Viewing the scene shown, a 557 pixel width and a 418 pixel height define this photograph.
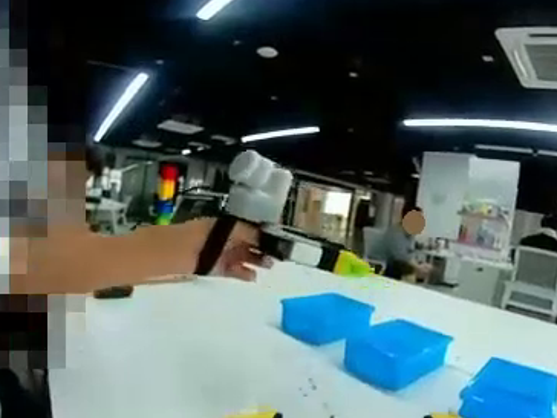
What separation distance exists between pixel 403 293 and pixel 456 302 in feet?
0.59

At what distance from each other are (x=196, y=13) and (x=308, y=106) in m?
2.05

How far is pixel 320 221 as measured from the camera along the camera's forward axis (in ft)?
14.77

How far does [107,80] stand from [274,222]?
460.2 cm

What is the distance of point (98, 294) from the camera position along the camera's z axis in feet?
1.95

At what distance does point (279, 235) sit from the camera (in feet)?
1.23

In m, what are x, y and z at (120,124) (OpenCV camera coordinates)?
(-2.845, -1.574, 5.166)

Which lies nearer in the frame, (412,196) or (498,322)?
(498,322)

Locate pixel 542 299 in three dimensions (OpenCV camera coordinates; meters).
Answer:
(1.732, 0.538, 1.565)

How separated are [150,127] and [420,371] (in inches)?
224.87

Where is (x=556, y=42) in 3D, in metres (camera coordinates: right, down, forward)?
(1.625, -1.210, 1.302)

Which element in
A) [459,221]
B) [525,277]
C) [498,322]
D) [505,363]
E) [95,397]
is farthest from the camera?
[459,221]

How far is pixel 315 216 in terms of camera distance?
14.881ft

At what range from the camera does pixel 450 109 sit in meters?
3.18

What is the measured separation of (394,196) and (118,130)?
4784 mm

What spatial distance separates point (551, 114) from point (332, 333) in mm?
3372

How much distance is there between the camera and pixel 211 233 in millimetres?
374

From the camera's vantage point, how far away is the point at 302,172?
4689 mm

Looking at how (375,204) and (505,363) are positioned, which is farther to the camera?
(375,204)

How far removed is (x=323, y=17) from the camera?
7.778 feet

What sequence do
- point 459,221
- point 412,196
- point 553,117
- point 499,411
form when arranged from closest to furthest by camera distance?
point 499,411 → point 553,117 → point 459,221 → point 412,196

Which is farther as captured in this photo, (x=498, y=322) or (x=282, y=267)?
(x=282, y=267)

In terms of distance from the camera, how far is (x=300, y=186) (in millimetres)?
4672
